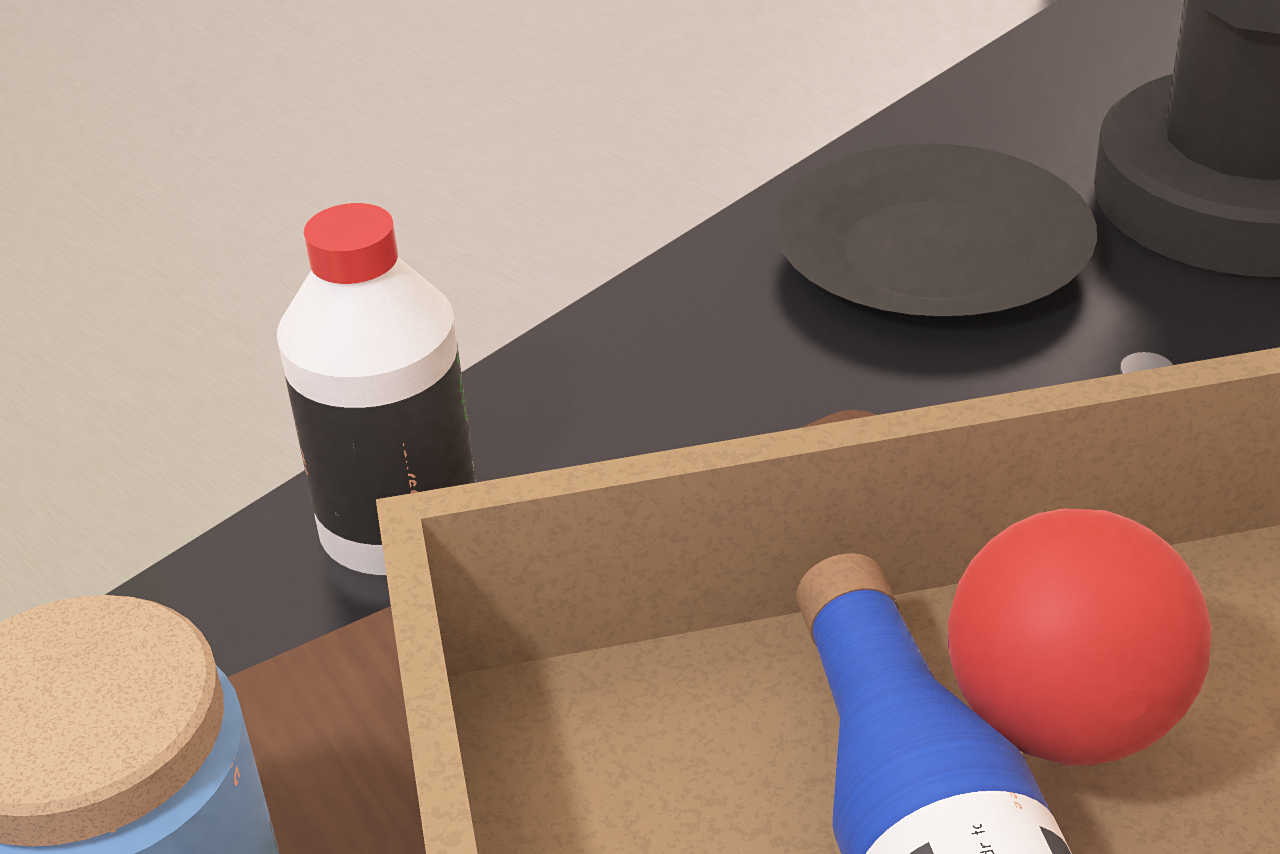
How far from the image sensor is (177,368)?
216.4cm

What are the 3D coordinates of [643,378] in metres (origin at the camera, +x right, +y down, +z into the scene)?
(0.001, -0.020, 0.756)

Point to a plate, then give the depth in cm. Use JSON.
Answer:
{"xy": [935, 229], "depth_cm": 82.6}

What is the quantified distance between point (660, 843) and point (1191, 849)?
0.528ft

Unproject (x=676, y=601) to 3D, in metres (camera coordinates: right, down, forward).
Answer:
(0.012, 0.060, 0.625)

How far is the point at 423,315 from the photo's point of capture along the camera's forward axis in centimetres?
62.3

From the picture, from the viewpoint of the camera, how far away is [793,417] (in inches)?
28.79

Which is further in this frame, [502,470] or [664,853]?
[502,470]

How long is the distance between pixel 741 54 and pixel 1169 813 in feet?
7.39

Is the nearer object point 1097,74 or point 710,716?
point 710,716

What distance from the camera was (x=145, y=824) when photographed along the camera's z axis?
0.44 m

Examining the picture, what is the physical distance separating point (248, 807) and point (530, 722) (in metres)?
0.15

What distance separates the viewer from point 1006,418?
1.984ft

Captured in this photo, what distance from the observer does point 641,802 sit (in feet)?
1.90

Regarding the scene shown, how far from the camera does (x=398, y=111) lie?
262.8 centimetres

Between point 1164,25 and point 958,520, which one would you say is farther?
point 1164,25

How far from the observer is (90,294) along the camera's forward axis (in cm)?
229.6

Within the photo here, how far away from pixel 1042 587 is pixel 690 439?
9.16 inches
